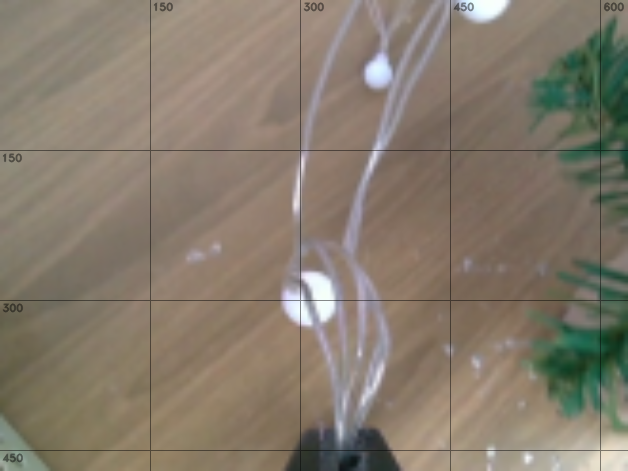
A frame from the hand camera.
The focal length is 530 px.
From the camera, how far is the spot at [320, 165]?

29 centimeters from the camera.

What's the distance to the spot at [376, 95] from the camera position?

Close to 30 centimeters.

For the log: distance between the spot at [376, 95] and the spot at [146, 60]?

That's roughly 13 centimeters.

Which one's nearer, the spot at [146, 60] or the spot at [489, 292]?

the spot at [489, 292]

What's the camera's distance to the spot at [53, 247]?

That's 28 centimeters.

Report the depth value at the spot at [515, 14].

Approximately 32 centimeters.

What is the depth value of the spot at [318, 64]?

Roughly 31 centimeters from the viewpoint.

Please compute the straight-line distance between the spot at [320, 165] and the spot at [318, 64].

I get 6 centimeters.

